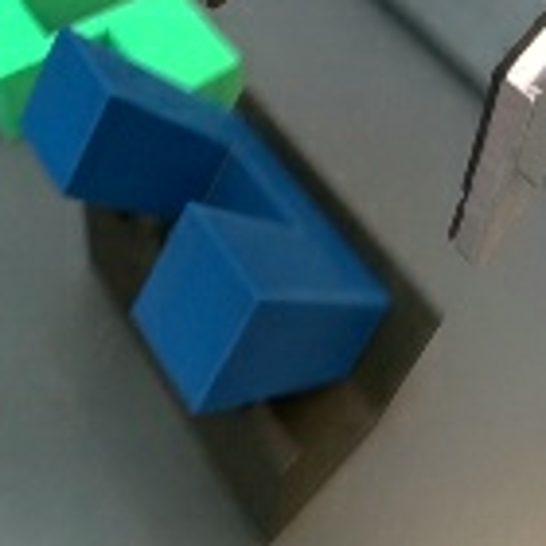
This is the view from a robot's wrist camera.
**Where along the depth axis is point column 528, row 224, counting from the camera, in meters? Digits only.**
0.316

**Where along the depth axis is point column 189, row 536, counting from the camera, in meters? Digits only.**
0.220

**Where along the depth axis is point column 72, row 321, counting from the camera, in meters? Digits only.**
0.255

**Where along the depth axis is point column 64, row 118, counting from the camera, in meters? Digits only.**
0.192

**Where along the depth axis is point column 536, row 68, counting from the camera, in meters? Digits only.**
0.103

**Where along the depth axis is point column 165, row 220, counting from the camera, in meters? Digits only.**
0.260

